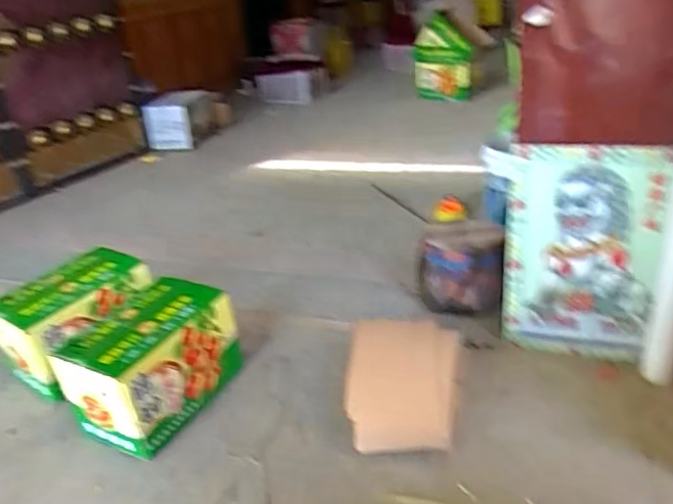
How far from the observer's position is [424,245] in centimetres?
168.9

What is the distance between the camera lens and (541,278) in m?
1.45

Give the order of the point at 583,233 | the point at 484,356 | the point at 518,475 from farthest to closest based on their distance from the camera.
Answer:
the point at 484,356, the point at 583,233, the point at 518,475

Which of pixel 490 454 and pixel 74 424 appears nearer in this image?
pixel 490 454

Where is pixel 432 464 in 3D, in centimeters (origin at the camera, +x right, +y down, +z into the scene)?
(20.2, 44.9, 125.2)

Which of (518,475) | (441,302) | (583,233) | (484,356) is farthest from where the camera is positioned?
(441,302)

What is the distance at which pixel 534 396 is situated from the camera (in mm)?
1386

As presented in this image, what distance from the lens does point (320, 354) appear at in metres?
1.61

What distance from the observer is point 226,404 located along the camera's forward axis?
1.50 meters

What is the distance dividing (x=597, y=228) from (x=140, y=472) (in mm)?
1185

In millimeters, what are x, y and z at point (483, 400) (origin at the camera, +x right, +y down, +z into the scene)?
(340, 344, 1375)

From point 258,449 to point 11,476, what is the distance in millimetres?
583

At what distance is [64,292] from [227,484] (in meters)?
0.71

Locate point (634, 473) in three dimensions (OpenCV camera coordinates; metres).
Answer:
(0.594, 0.442, 1.182)

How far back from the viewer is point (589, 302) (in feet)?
4.72

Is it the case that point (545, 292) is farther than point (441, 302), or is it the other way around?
point (441, 302)

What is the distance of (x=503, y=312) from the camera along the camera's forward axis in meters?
1.54

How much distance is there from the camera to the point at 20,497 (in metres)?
1.33

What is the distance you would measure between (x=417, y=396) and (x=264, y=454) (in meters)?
0.37

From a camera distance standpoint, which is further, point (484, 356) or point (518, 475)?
point (484, 356)

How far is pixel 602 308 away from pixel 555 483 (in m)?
0.45

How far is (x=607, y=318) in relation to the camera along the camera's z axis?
4.704 ft

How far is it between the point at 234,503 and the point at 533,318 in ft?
2.75
